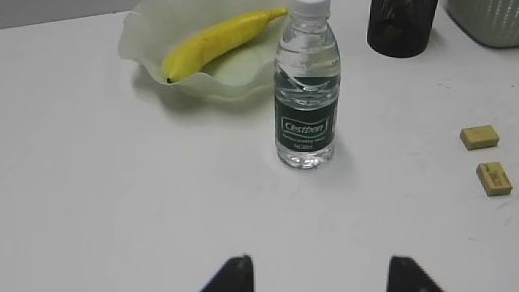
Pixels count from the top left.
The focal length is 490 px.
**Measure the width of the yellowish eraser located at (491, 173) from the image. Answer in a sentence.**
A grasp on the yellowish eraser located at (491, 173) requires a jaw opening of about 2.4 cm.

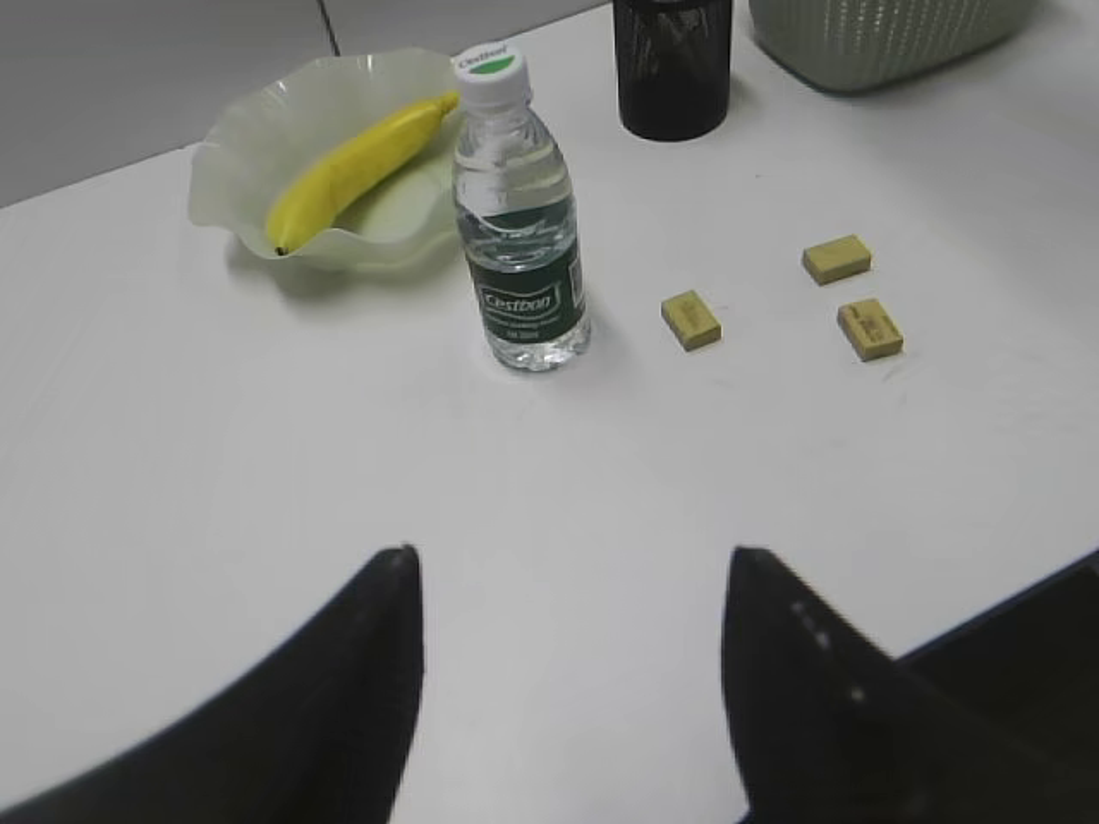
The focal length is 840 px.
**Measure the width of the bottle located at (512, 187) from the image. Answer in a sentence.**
A grasp on the bottle located at (512, 187) requires a jaw opening of about 5.5 cm.

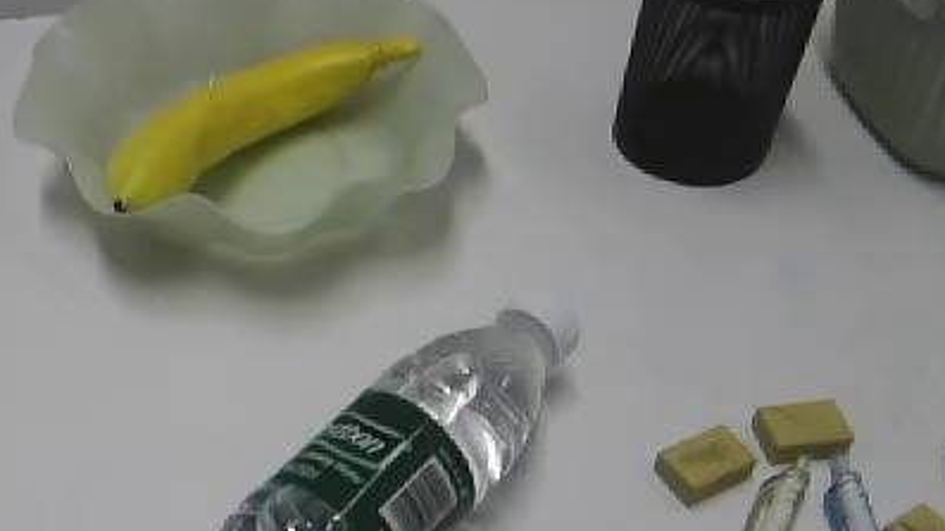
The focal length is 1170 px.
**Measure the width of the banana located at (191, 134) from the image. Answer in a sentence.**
A grasp on the banana located at (191, 134) requires a jaw opening of about 3.2 cm.

